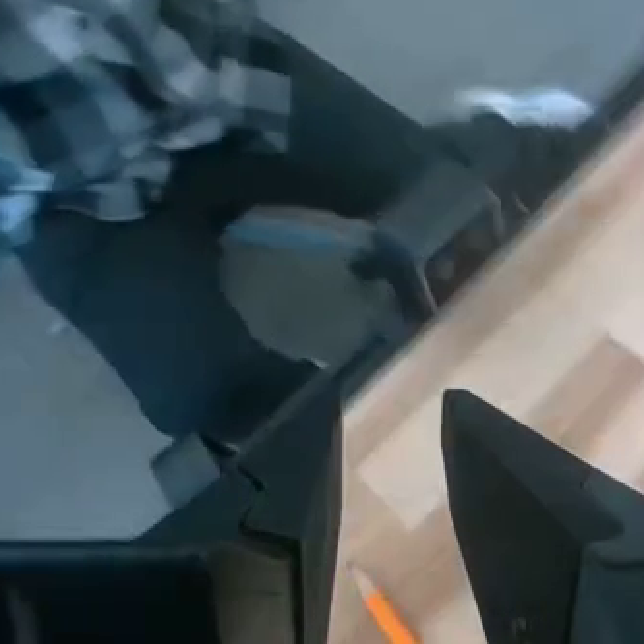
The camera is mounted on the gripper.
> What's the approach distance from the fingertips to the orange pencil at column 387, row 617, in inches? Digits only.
2.9
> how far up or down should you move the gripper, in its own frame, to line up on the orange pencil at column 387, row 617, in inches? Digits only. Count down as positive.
5.0
